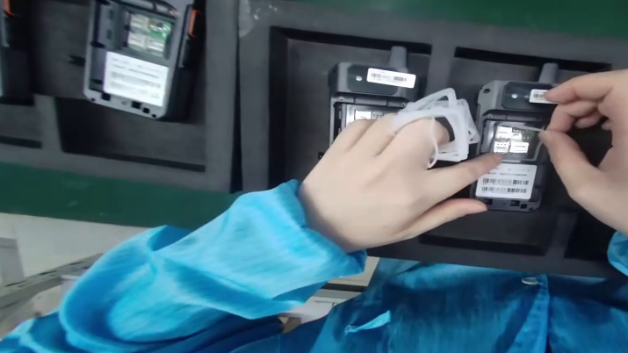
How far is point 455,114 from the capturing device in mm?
121

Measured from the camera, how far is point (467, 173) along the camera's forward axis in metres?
0.146

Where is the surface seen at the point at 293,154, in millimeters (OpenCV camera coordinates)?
(-13, -22, 241)

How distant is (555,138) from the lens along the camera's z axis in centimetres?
13.0

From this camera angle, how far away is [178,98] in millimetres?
250

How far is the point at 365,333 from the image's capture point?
0.186 m

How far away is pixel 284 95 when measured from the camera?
0.231 metres

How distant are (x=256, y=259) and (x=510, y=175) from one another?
17.7 centimetres

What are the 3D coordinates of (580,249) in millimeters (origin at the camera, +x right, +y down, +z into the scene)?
(193, 73, 148)

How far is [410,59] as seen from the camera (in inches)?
7.27

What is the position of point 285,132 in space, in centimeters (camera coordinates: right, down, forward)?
(-1.8, -4.4, 24.0)

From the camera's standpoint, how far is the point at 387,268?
1.136 ft

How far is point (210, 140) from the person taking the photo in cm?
23.9

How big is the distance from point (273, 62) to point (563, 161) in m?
0.206

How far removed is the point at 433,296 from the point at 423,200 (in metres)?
0.148

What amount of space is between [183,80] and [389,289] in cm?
26.9
